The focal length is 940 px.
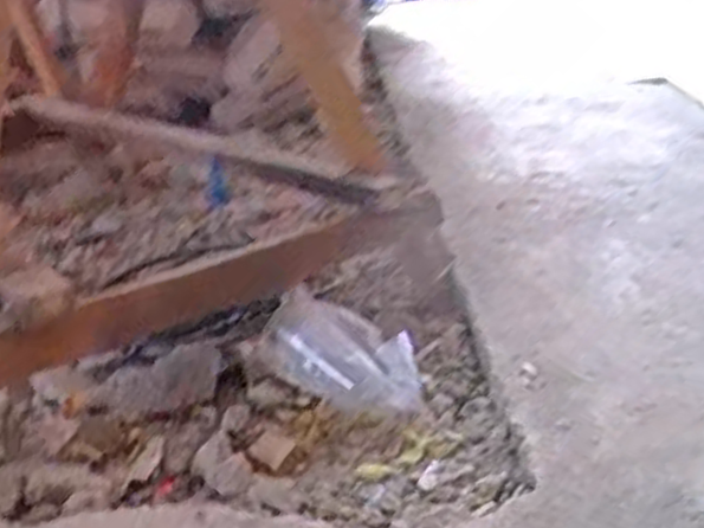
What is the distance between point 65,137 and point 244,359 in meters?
0.967

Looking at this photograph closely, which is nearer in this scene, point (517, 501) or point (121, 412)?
point (517, 501)

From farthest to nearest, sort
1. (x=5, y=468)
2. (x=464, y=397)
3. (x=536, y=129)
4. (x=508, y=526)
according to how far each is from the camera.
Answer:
(x=536, y=129), (x=464, y=397), (x=5, y=468), (x=508, y=526)

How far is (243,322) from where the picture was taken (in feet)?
4.330

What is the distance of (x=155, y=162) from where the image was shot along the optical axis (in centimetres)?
208.3

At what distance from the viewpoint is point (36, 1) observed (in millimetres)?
1914

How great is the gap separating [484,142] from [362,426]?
1.082 m

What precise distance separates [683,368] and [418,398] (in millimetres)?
318

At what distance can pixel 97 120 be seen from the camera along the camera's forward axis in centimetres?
185.5

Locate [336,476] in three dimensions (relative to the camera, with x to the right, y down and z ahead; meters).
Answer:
(-0.017, 0.234, 1.041)

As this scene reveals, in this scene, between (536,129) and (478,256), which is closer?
(478,256)

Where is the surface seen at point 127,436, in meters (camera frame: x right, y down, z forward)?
(-0.271, 0.207, 1.128)

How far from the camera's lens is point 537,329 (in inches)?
49.31

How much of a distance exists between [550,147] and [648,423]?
101.1 cm

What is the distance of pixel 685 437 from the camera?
1015mm

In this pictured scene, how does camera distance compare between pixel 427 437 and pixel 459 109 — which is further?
pixel 459 109

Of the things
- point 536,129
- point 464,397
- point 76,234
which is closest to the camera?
point 464,397

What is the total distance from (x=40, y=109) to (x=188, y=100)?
363 mm

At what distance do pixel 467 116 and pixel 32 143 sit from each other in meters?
1.025

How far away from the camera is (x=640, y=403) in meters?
1.069

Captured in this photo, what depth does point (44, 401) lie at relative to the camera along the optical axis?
1173mm

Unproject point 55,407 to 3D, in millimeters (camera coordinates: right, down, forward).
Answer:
(-370, 179, 1164)

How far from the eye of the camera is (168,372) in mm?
1224
